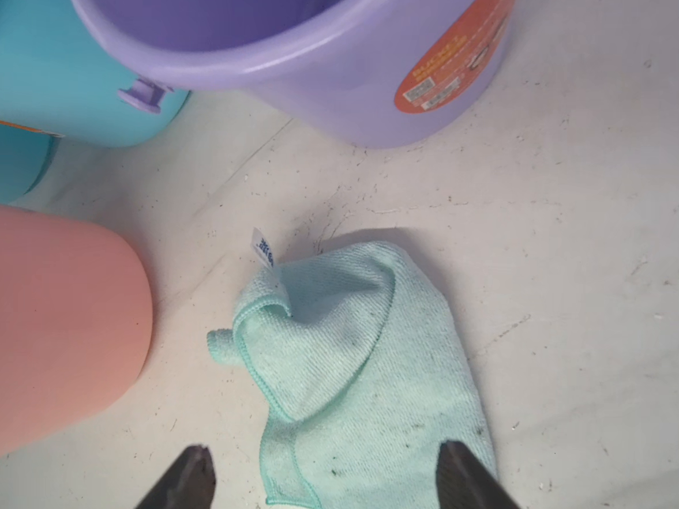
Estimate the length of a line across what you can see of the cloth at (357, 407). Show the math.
Real span: about 16.4 cm
Opposite edges: (260, 444), (469, 366)
Apparent span = sqrt((469 - 260)^2 + (444 - 366)^2) = 223 px
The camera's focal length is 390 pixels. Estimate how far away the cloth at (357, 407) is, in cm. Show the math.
Depth = focal length * real span / apparent span = 390 * 16.4 / 223 = 28.7 cm
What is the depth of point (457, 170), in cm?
25.9
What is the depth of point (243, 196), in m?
0.33
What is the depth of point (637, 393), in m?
0.21
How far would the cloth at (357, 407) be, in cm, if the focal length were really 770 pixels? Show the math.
Depth = focal length * real span / apparent span = 770 * 16.4 / 223 = 56.6 cm
